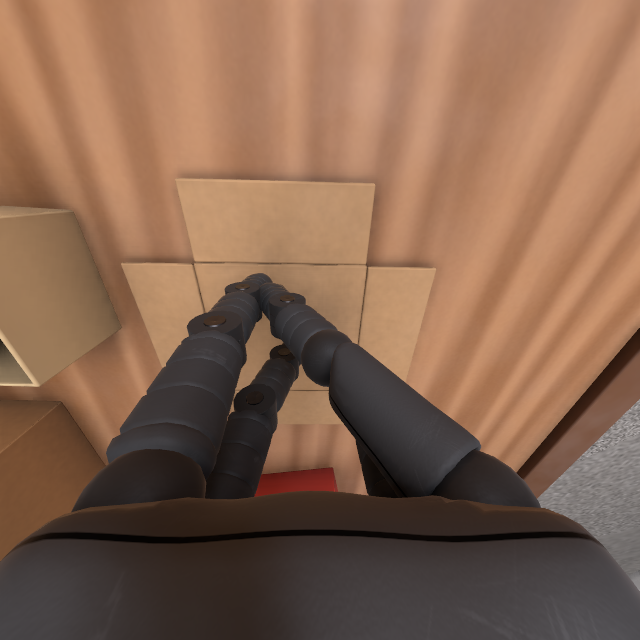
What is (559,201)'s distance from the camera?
13.7cm

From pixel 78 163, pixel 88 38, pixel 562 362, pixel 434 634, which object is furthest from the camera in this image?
pixel 562 362

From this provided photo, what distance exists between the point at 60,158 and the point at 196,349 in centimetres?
15.0

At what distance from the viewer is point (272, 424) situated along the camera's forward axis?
9.5 centimetres

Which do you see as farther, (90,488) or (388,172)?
(388,172)

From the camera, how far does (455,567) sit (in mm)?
26

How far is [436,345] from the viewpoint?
18.6cm

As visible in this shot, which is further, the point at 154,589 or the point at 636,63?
the point at 636,63

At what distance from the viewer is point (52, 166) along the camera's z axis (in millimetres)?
124

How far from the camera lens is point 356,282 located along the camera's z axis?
0.15 meters

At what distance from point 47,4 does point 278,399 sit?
193 millimetres

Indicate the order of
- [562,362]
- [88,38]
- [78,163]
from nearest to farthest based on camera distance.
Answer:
[88,38], [78,163], [562,362]

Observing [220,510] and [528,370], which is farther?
[528,370]

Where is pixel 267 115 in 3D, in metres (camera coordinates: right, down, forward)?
(-0.026, -0.102, 0.115)

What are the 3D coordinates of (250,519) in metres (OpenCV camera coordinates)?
(-0.009, 0.026, 0.030)

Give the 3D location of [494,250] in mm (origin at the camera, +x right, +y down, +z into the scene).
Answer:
(113, -45, 150)

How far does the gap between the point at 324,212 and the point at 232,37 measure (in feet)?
0.27

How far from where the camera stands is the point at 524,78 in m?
0.11

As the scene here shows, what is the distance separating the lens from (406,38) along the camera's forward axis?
103 millimetres

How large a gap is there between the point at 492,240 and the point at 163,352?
242 millimetres

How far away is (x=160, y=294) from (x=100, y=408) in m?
0.15

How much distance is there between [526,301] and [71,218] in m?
0.30

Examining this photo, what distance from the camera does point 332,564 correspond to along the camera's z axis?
2.4cm
